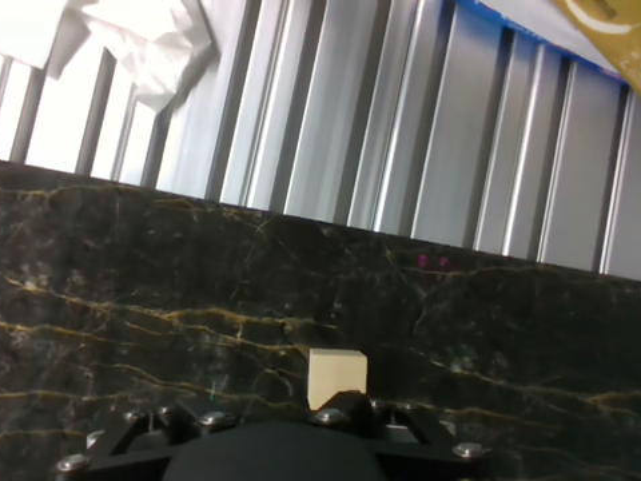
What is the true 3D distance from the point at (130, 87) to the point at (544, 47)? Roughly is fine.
It comes to 0.26 meters.
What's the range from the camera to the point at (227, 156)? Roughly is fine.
The depth is 0.37 meters.
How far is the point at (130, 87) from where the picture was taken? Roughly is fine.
Roughly 0.37 meters from the viewpoint.
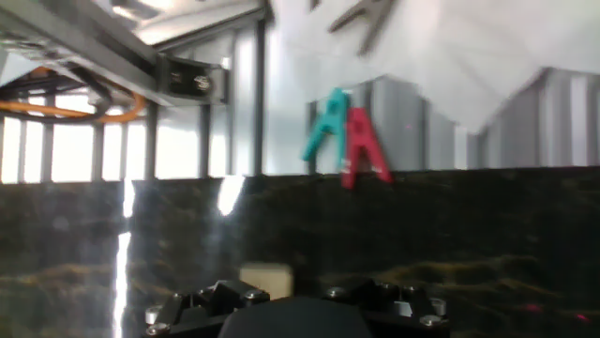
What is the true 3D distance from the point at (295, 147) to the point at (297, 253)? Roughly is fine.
It comes to 0.07 meters.
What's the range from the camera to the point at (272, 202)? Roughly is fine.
The depth is 0.30 meters.
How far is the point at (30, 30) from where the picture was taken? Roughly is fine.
Roughly 0.17 meters from the viewpoint.
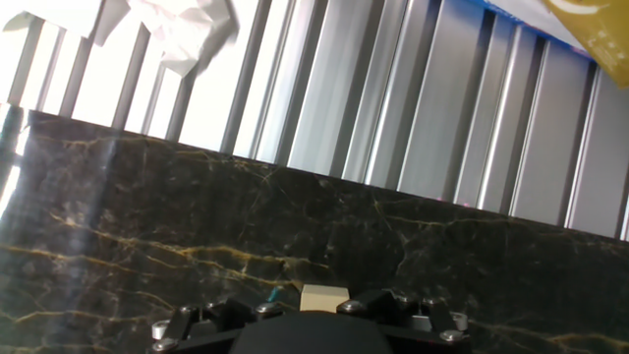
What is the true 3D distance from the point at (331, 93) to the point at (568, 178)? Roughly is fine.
It comes to 0.18 meters.
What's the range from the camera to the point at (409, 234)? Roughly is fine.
The depth is 0.31 meters.
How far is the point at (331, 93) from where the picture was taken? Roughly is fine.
Roughly 0.32 meters from the viewpoint.
